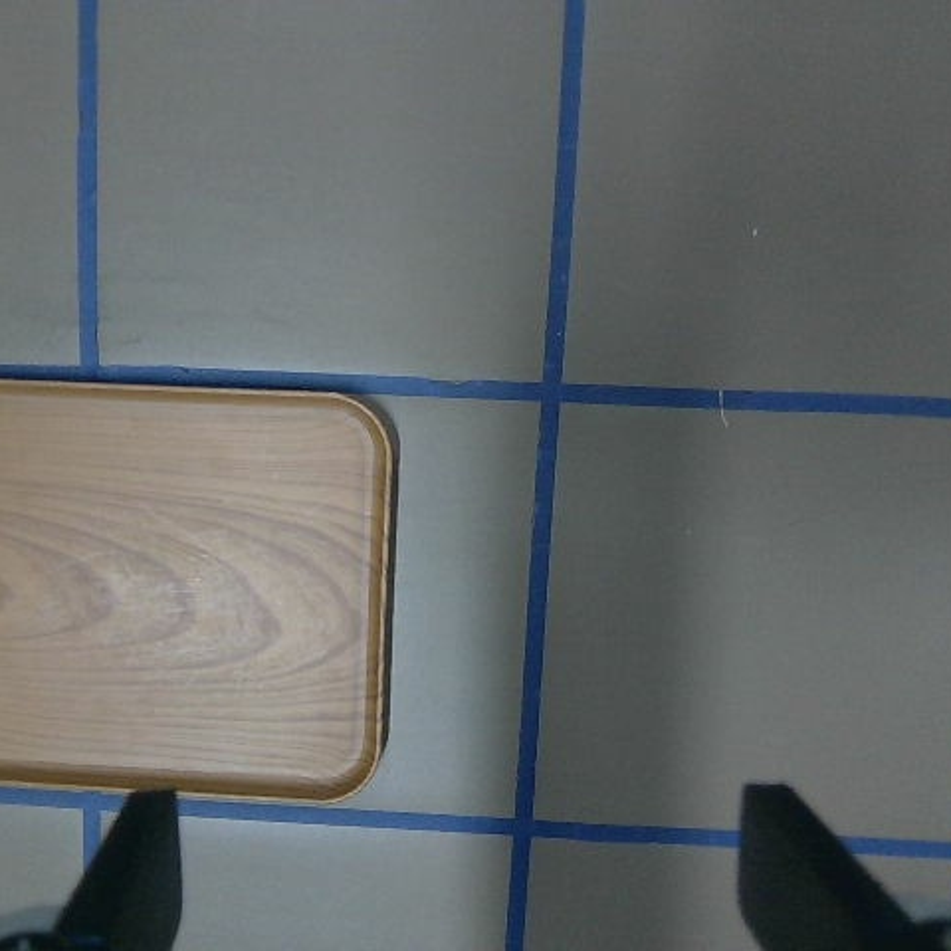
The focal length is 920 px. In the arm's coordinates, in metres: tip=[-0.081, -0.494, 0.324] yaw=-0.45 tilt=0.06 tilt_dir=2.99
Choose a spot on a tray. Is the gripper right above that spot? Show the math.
Tray: pixel (102, 585)
Where the gripper would land: (439, 510)
Error right in the picture ≈ -0.184 m
Error up in the picture ≈ -0.041 m
Picture right, in the arm's axes = (cos(yaw), sin(yaw)) = (cos(-0.45), sin(-0.45)) = (0.900, -0.435)
Picture up, in the arm's axes = (-sin(yaw), cos(yaw)) = (0.435, 0.900)
Move = error right × picture right + error up × picture up = -0.184 × (0.900, -0.435) + (-0.041) × (0.435, 0.900) = (-0.183, 0.043) m
New position = tip + move = (-0.081, -0.494) + (-0.183, 0.043) = (-0.264, -0.451) m
Length of the move = √((-0.183)² + 0.043²) = 0.188 m
Lined up (within 0.02 m)? 0.188 ≥ 0.02, so no
